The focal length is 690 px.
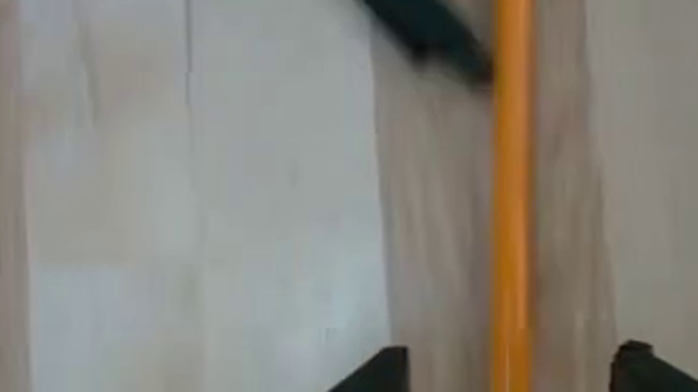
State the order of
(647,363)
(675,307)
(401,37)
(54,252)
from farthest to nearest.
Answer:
1. (54,252)
2. (401,37)
3. (675,307)
4. (647,363)

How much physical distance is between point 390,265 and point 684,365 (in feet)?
0.202

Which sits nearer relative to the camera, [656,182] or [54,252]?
[656,182]

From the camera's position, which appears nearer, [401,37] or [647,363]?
[647,363]

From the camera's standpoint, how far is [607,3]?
0.448ft

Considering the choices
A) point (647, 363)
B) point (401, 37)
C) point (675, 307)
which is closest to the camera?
point (647, 363)

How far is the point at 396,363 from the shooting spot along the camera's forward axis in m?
0.097

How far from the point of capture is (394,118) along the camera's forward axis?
0.484ft

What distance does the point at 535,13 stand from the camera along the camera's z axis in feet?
0.463

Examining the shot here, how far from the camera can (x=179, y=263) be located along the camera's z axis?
6.25 inches

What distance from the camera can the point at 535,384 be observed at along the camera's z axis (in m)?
0.130

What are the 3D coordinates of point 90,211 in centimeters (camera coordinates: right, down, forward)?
(-5.8, 0.4, 16.8)

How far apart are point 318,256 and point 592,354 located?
0.198 ft

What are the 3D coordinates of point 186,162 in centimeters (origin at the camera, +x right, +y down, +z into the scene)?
(-3.5, -0.7, 16.2)

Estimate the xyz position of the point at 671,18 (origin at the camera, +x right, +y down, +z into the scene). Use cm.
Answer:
(6.4, -3.5, 13.2)

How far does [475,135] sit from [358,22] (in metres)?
0.036

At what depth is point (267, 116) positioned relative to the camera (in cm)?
15.7

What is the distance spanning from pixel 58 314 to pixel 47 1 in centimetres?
7.4

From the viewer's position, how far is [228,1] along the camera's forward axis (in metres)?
0.164

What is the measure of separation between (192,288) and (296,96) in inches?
1.88

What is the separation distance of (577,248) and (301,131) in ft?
0.210

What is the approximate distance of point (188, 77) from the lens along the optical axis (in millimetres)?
164

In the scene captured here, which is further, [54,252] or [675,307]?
[54,252]
